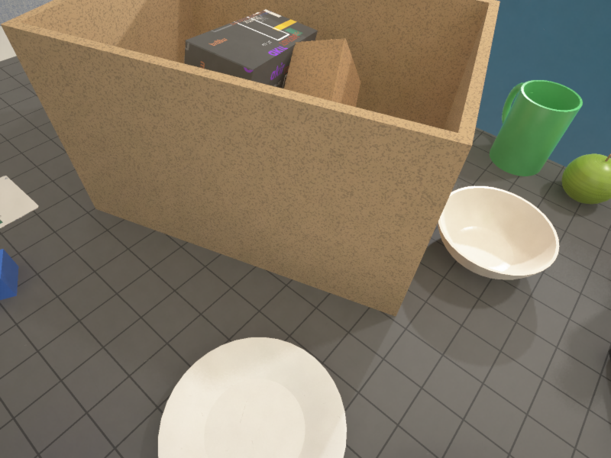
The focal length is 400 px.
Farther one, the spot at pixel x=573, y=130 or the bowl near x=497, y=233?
the spot at pixel x=573, y=130
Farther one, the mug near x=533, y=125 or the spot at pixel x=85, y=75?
the mug near x=533, y=125
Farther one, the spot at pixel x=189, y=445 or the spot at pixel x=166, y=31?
the spot at pixel x=166, y=31
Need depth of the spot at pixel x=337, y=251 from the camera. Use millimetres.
375 millimeters
